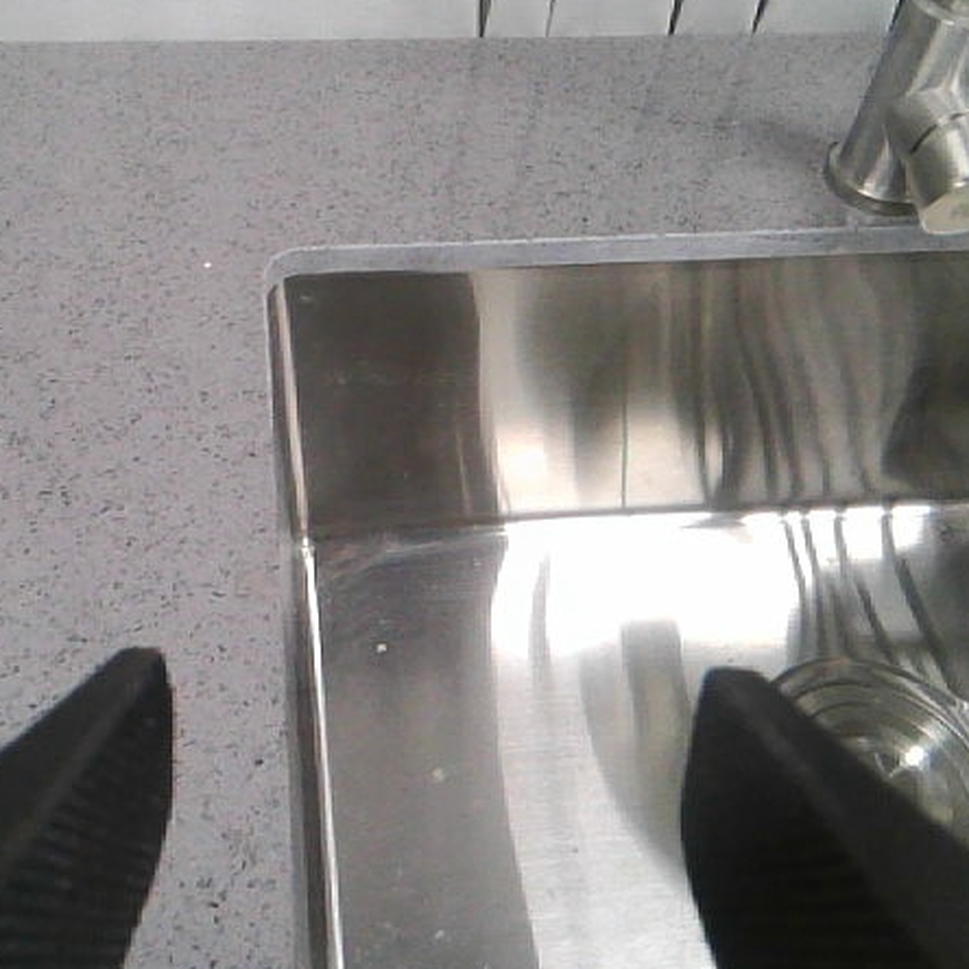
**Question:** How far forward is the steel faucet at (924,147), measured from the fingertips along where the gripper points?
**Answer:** 34.6 cm

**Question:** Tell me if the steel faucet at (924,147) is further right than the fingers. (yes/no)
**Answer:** Yes

